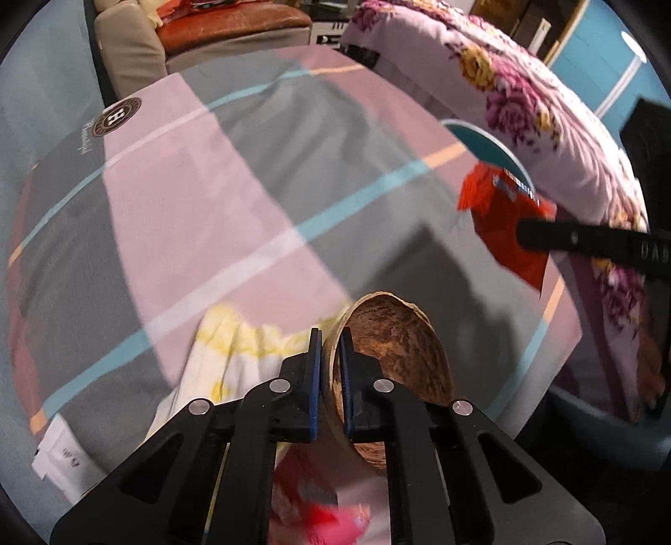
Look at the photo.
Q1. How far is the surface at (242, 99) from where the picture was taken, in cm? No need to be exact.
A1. 24 centimeters

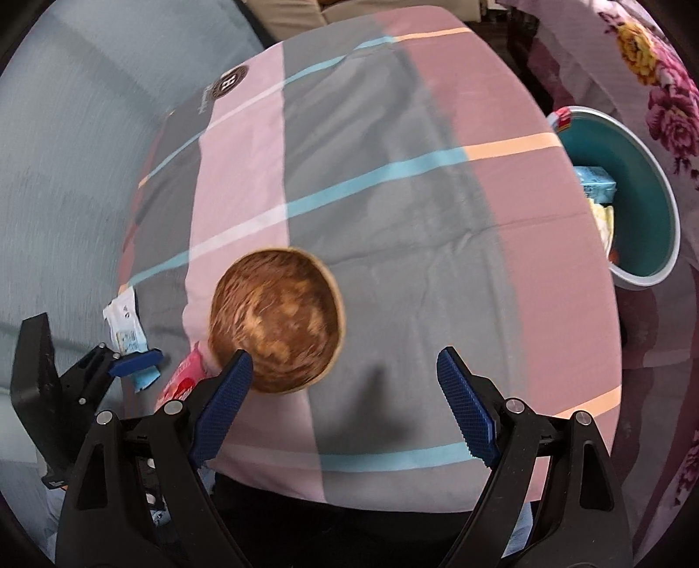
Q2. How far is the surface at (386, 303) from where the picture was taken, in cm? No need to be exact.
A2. 18 centimeters

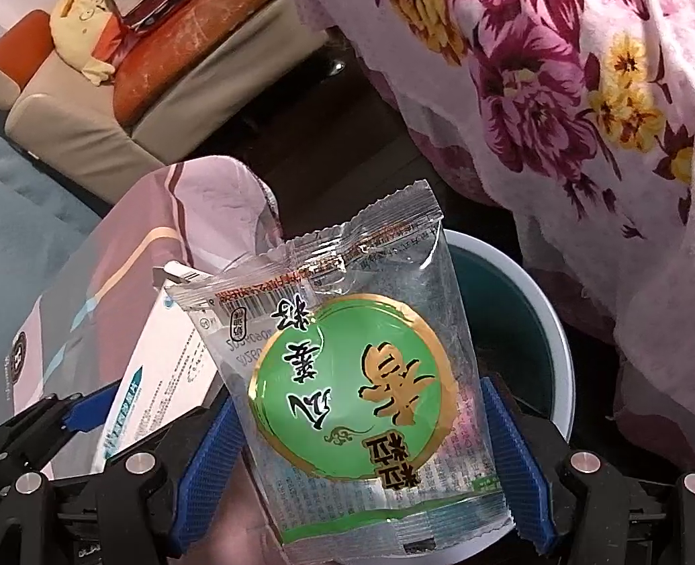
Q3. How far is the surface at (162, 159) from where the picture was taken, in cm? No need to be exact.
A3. 113 centimeters

